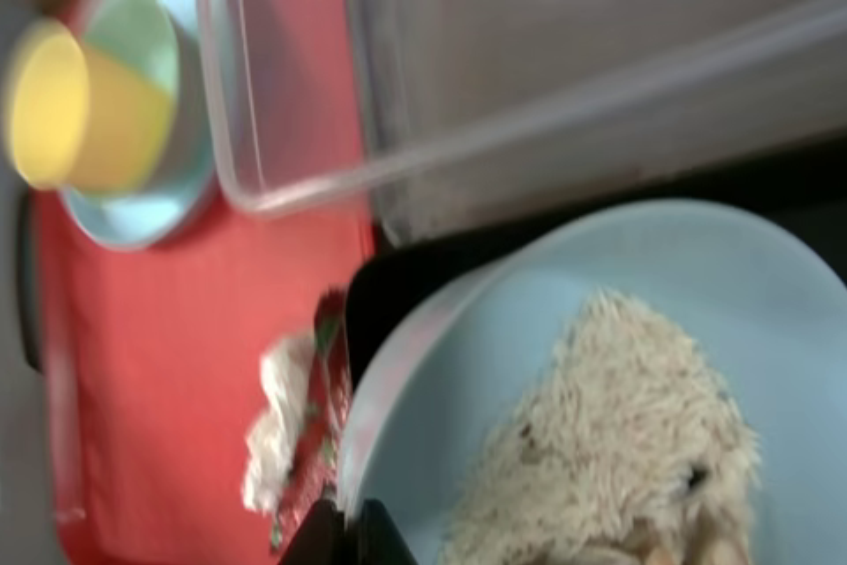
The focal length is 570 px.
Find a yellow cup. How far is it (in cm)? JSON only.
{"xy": [89, 113], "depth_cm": 27.0}
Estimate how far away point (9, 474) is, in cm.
40.5
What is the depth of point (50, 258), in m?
0.441
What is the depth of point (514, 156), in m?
0.162
